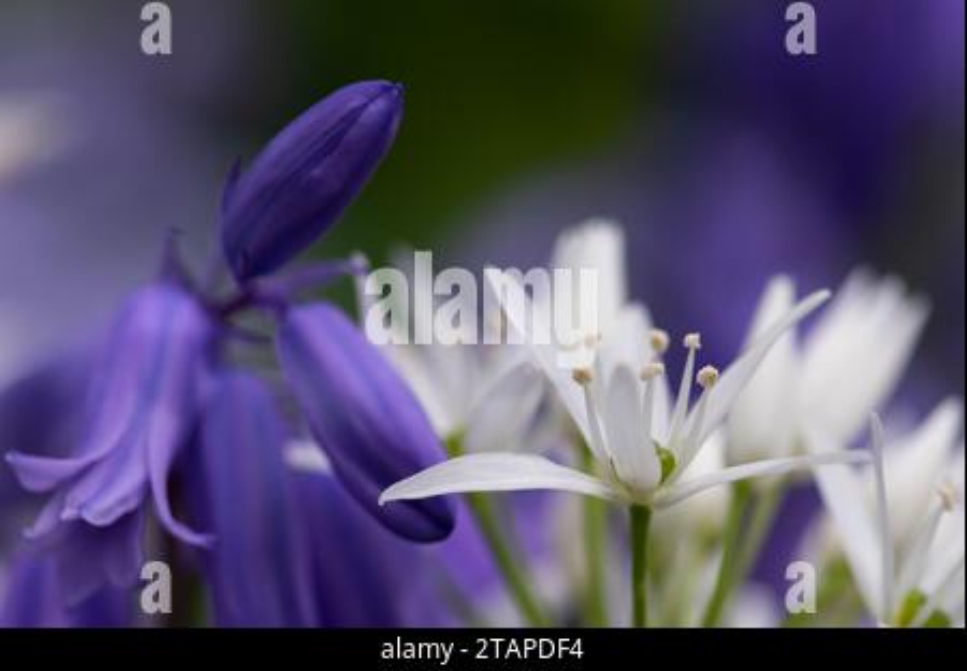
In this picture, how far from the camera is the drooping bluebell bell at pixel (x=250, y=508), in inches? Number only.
7.0
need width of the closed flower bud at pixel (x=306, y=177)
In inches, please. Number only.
0.2
